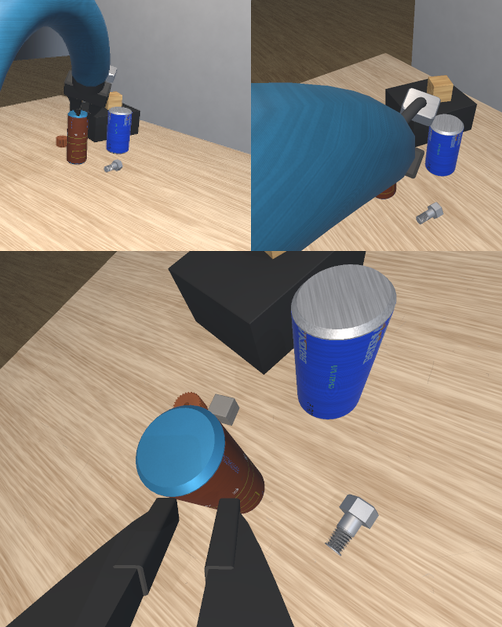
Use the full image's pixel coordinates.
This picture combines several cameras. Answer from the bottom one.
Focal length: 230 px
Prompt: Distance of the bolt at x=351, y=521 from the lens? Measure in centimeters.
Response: 19.4 centimeters.

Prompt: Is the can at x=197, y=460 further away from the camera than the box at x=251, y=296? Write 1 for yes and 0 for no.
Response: 0

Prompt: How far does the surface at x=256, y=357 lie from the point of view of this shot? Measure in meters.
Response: 0.268 meters.

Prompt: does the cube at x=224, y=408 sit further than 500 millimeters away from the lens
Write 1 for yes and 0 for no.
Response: 0

